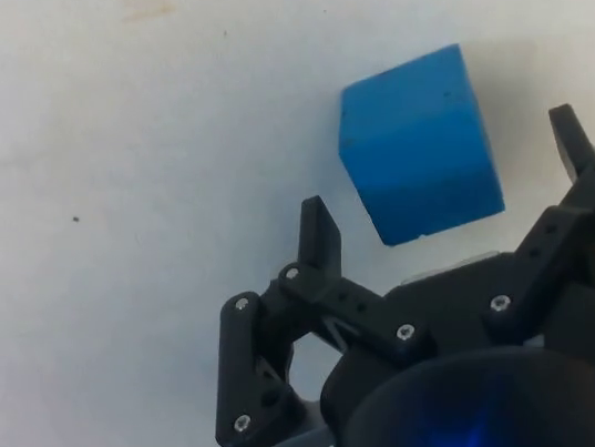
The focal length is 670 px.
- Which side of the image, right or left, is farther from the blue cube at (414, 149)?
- Left.
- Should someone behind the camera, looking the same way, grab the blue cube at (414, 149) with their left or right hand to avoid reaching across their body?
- Right.
